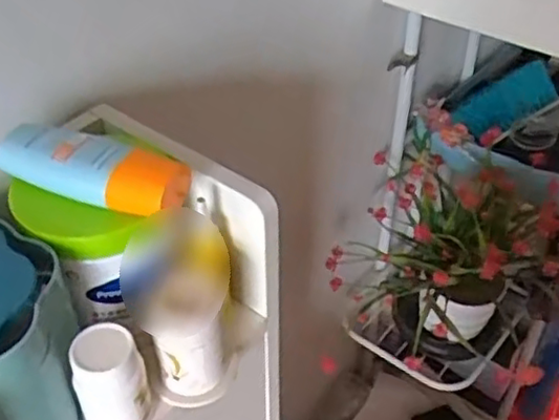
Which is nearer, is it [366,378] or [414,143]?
[414,143]

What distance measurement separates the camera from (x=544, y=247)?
2.800 ft

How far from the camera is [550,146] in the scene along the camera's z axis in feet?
2.760

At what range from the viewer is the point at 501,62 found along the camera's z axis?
0.951 m

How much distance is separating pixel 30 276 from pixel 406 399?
889mm

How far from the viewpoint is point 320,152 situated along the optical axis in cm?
90.1

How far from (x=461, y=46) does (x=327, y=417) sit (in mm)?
621

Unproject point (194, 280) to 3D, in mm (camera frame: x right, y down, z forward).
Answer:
(-46, 39, 378)

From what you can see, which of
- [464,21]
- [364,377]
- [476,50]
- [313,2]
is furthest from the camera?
[364,377]

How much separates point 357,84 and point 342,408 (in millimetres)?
560

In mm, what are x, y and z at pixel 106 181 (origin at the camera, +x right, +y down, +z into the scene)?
(-90, -15, 362)

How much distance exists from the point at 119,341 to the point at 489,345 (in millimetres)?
653

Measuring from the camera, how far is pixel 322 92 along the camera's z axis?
84.6cm

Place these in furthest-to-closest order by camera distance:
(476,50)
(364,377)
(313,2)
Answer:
(364,377) → (476,50) → (313,2)

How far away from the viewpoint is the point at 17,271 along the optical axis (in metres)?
0.333

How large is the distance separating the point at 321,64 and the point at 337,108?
6.4 centimetres

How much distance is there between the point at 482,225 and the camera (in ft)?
2.509

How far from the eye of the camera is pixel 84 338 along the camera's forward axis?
1.155 ft

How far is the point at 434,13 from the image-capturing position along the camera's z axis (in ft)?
2.219

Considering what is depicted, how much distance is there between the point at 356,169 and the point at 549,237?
0.834 ft

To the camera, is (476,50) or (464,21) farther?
(476,50)

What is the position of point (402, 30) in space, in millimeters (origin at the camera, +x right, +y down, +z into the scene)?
(136, -198, 764)

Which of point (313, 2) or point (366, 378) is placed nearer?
point (313, 2)
